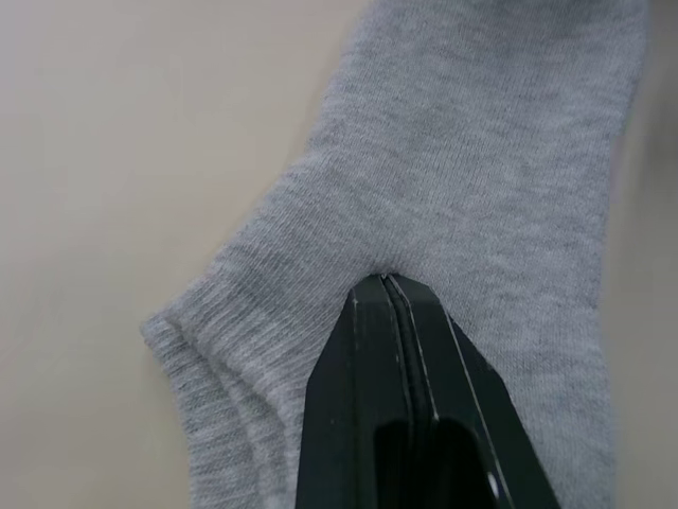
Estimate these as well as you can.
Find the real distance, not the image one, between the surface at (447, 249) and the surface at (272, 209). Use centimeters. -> 4.1 centimeters
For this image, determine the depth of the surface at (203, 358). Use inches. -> 3.3 inches from the camera.
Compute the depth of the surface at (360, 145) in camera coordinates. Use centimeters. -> 9.9 centimeters.
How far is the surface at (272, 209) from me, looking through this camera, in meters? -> 0.091 meters.
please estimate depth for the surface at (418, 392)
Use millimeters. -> Approximately 60 millimeters.
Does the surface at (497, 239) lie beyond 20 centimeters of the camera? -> no
